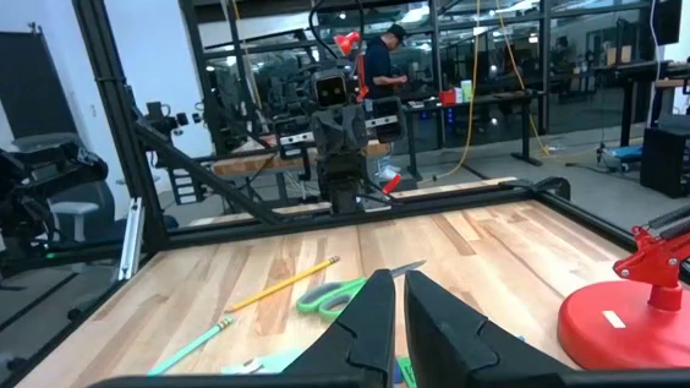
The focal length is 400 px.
Going by the picture from the wrist, should the gripper shift up or shift down to point at the teal pen?

Down.

vertical offset, wrist-cam image, gripper line to the green-handled scissors
I need it in centimeters. Don't use digits.

Down: twenty-one centimetres.

In the direction the gripper is pointing, how far off is the green-handled scissors (centimeters)? Don't use digits.

Thirty-two centimetres.

How far left or right of the fingertips is the green-handled scissors (centimeters)? Don't use digits.

Left: six centimetres.

How far to the side of the end effector does the teal pen lie (centimeters)? Don't use digits.

Left: eighteen centimetres.

Tool tip moves 10 centimetres along its heading. Still short of the teal pen afterwards? Yes or no?

Yes.

